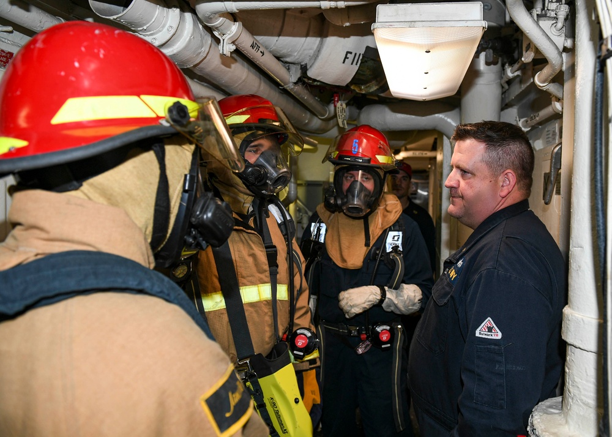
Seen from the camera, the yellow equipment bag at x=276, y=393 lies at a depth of 1.4 m.
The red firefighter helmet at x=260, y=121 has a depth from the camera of 1.6 m.
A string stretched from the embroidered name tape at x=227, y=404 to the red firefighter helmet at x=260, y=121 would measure 1.0 m.
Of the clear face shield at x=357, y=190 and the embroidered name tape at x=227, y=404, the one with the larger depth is the clear face shield.
